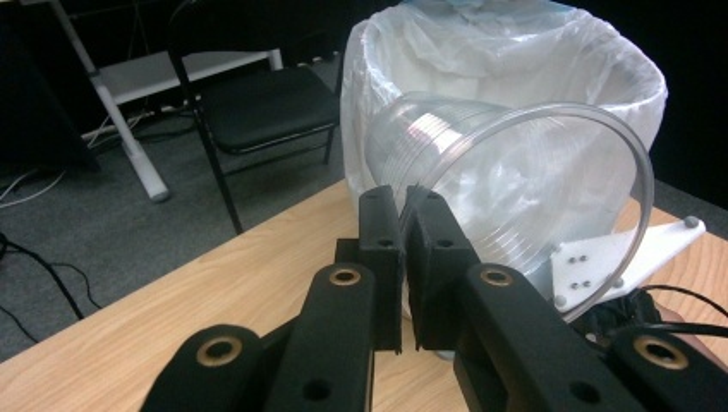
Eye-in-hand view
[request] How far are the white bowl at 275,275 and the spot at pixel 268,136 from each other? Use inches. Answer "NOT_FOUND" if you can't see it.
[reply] NOT_FOUND
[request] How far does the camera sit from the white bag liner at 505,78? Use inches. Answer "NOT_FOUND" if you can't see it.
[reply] 13.9
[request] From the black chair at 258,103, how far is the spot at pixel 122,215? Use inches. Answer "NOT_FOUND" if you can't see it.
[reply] 31.5
